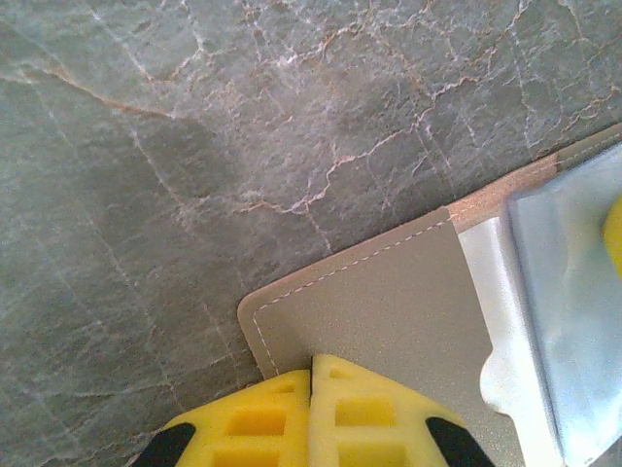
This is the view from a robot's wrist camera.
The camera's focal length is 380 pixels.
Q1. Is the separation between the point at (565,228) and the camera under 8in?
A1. yes

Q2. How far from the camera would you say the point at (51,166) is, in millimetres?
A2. roughly 72mm

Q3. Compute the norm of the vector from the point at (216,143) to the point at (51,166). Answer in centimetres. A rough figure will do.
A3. roughly 3cm

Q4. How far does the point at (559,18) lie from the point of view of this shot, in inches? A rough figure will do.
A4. roughly 4in

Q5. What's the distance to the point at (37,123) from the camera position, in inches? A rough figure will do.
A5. roughly 3in

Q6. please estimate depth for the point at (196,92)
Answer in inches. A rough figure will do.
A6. roughly 3in

